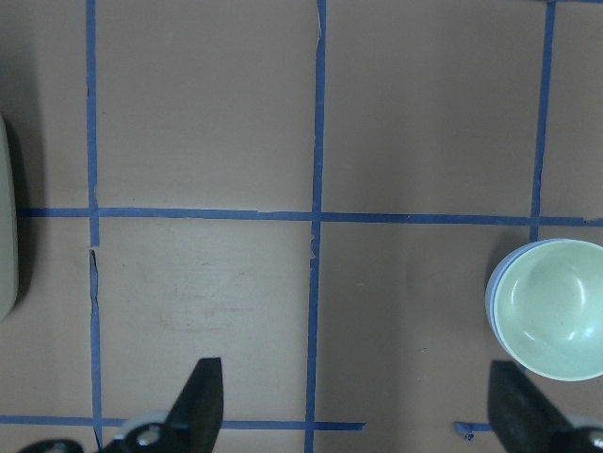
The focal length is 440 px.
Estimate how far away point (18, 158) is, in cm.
47.1
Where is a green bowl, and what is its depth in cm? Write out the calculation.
Location: (547, 306)
Opposite edges: (547, 242), (547, 377)
Span in pixels = 377 - 242 = 135 px
Real span ≈ 13.4 cm
Distance = focal length * real span / span in pixels = 440 * 13.4 / 135 = 43.7 cm
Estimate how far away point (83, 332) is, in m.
0.49
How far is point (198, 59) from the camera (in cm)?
46.2
